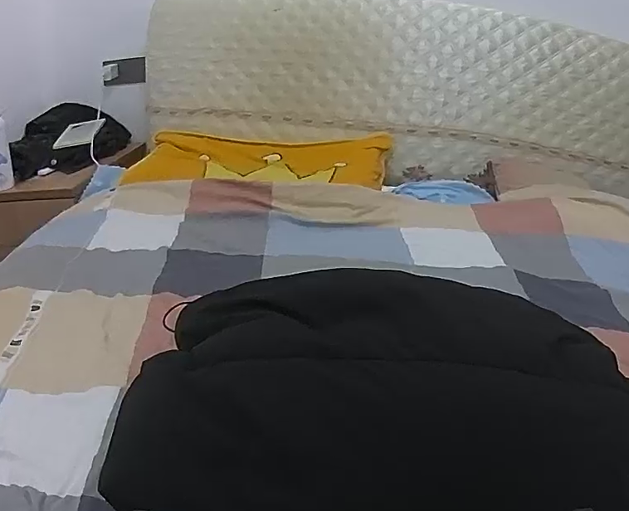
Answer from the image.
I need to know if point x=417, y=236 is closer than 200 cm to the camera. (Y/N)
Y

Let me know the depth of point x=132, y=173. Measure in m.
about 1.188 m

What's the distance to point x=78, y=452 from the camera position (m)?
about 0.491 m

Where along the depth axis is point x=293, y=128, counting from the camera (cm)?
about 136.5 cm

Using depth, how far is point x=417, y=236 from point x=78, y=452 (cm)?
about 73.8 cm

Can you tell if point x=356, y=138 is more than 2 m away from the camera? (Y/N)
N

